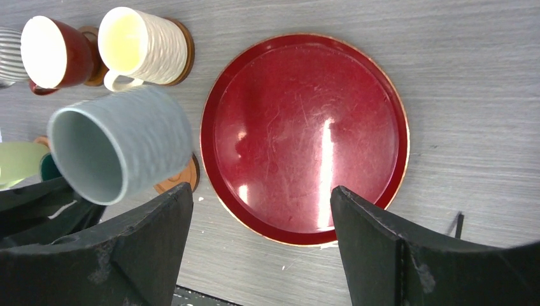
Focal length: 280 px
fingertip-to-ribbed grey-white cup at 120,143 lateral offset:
left 11.5 centimetres
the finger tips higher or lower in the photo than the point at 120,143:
lower
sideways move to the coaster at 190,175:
left 13.0 centimetres
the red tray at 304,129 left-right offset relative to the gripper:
right 5.9 centimetres
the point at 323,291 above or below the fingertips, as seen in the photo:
below
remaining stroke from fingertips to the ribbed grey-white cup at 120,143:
6.8 centimetres
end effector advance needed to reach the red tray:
20.8 centimetres
